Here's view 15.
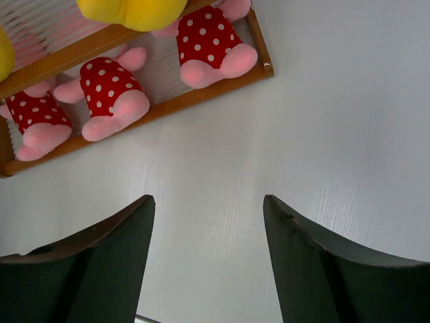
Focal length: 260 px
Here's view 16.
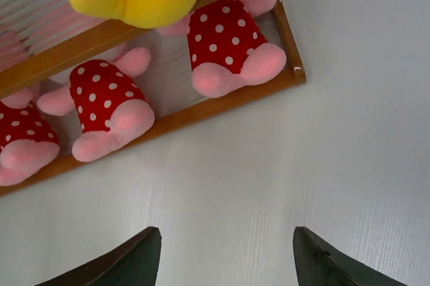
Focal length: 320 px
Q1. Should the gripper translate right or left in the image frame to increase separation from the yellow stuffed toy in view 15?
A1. Right.

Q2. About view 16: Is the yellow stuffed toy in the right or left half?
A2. Left.

